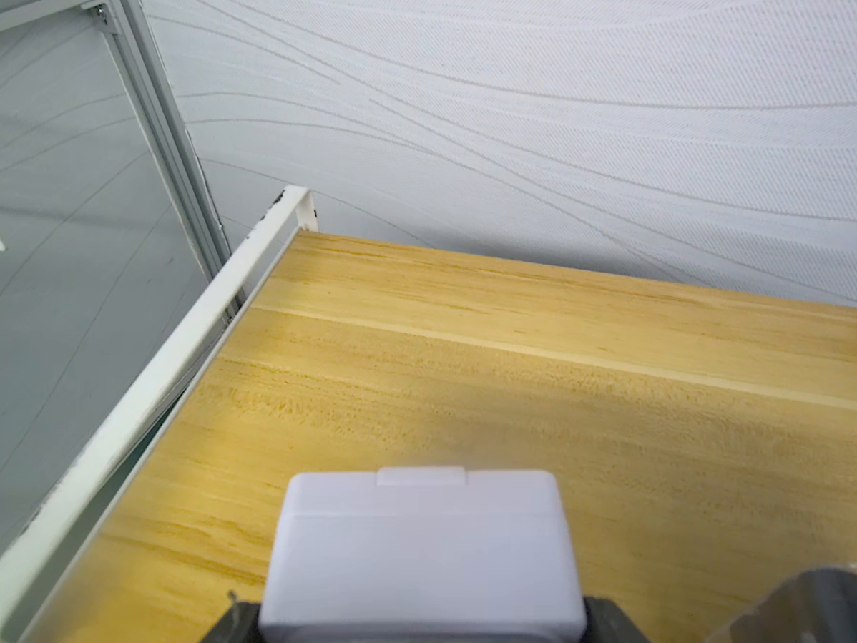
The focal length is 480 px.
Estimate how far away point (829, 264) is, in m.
0.40
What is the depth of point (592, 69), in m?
0.37
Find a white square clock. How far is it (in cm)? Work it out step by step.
Location: (422, 619)
Edge pixels: (264, 597), (581, 597)
Size in pixels = 581 - 264 = 317 px
Actual size ≈ 5.5 cm
Distance from the camera = focal length · actual size / size in pixels = 480 · 5.5 / 317 = 8.3 cm
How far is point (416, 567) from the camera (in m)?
0.09
